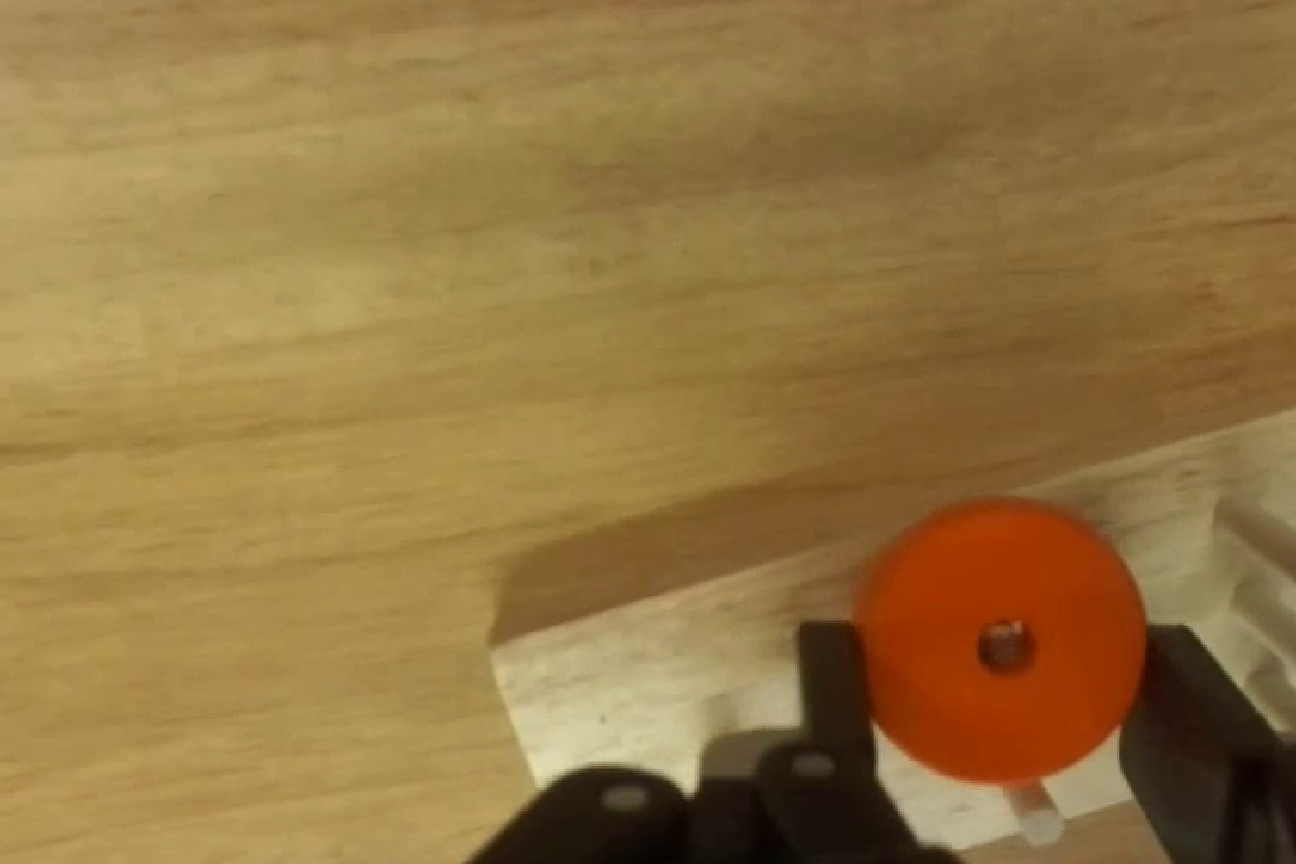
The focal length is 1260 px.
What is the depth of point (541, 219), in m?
0.170
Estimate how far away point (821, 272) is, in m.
0.175
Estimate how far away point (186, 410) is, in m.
0.174
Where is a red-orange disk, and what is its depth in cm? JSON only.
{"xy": [1000, 617], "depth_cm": 15.0}
